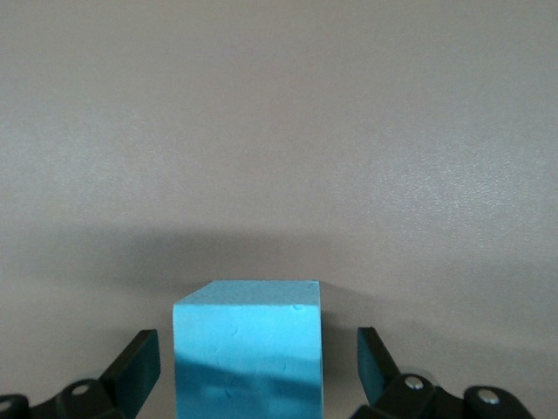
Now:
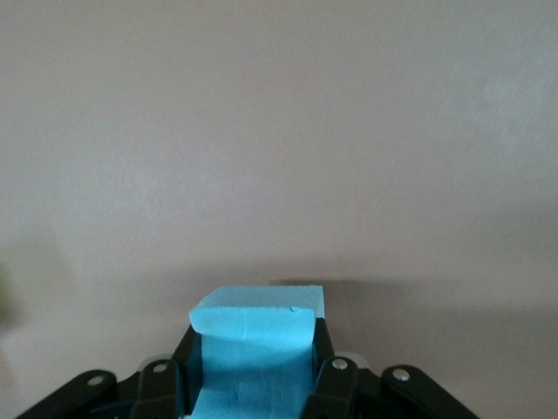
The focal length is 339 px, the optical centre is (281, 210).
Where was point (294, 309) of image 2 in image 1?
moved
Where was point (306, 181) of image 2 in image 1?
out of view
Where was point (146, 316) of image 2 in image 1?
out of view
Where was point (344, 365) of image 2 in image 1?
on the gripper
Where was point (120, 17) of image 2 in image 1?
out of view
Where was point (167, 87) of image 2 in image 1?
out of view
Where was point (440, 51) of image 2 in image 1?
[64, 286]
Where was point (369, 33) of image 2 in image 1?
[15, 242]
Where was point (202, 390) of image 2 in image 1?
moved
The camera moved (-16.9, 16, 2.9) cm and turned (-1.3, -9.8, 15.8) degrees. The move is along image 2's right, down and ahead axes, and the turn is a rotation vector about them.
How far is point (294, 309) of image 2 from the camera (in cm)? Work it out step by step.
Same point in image 1: it moved, so can't triangulate
Estimated depth: about 13.6 cm
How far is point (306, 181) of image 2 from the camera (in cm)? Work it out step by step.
Same point in image 1: out of view, so can't triangulate
Estimated depth: about 21.7 cm
